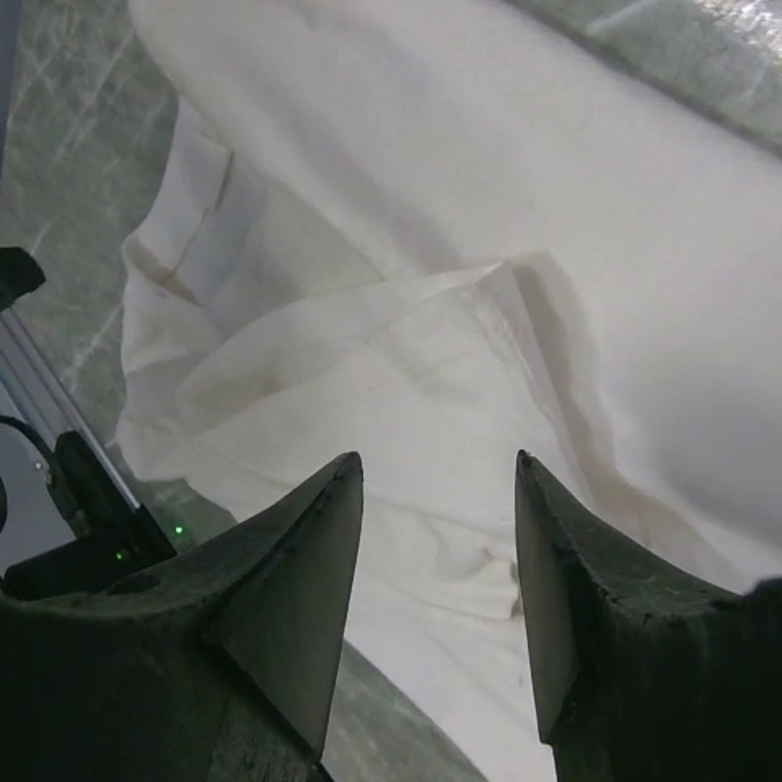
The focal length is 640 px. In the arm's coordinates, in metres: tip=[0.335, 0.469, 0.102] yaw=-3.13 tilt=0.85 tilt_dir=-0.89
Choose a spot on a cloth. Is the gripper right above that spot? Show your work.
Cloth: pixel (437, 248)
Going straight down, the gripper lands at: (583, 397)
Gap right in the image ≈ -0.055 m
Gap up in the image ≈ 0.048 m
Image right, in the arm's axes = (cos(yaw), sin(yaw)) = (cos(-3.13), sin(-3.13)) = (-1.000, -0.012)
Image up, in the arm's axes = (-sin(yaw), cos(yaw)) = (0.012, -1.000)
Move = gap right × image right + gap up × image up = -0.055 × (-1.000, -0.012) + 0.048 × (0.012, -1.000) = (0.056, -0.047) m
New position = tip + move = (0.335, 0.469) + (0.056, -0.047) = (0.391, 0.422) m
Length of the move = √(0.056² + (-0.047)²) = 0.073 m
Lined up (within 0.02 m)? 0.073 ≥ 0.02, so no
